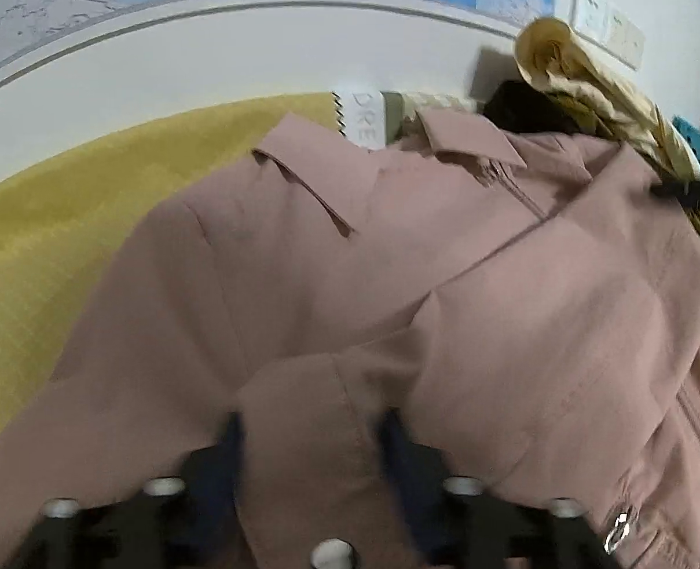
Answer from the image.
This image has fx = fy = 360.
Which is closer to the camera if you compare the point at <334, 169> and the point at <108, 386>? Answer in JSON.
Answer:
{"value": "point at <108, 386>"}
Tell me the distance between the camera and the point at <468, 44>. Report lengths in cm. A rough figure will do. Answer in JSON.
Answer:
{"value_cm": 33}
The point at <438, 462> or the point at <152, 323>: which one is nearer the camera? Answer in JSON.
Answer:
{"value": "point at <438, 462>"}
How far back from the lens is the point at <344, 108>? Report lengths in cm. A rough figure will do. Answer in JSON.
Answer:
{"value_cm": 33}
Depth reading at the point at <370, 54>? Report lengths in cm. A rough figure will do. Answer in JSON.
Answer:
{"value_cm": 31}
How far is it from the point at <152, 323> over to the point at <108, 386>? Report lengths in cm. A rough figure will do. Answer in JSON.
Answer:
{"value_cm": 3}
